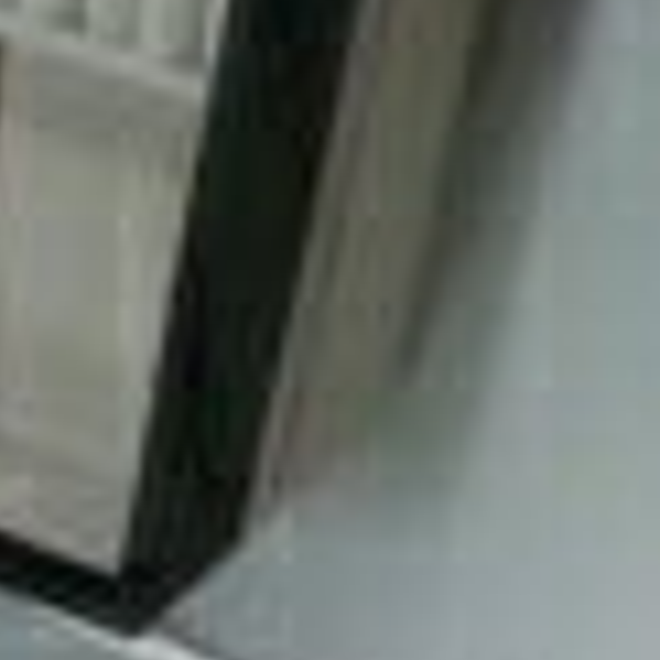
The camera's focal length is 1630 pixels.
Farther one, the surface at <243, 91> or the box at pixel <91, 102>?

It's the box at pixel <91, 102>.

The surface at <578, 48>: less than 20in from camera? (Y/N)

Y

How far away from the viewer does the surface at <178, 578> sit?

Roughly 265mm from the viewpoint.

